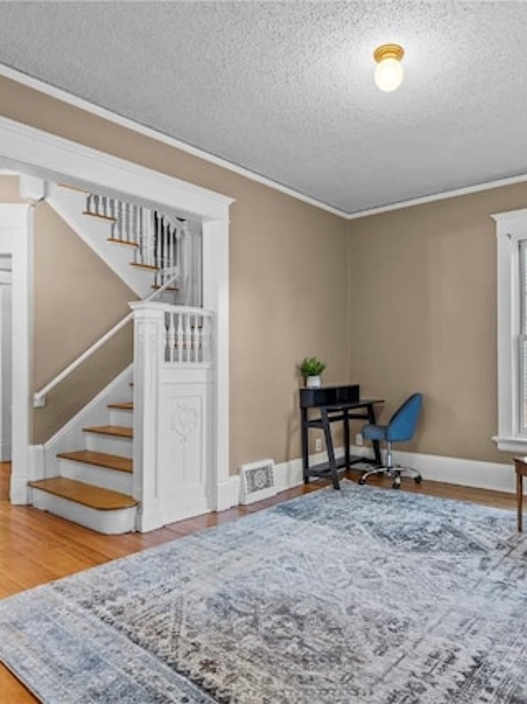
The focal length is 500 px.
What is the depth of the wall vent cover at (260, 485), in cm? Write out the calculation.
Edges: (258, 460), (258, 501)
Real size ~ 33.7 cm
Apparent size = 501 - 460 = 41 px
Depth = focal length * real size / apparent size = 500 * 33.7 / 41 = 411.0 cm
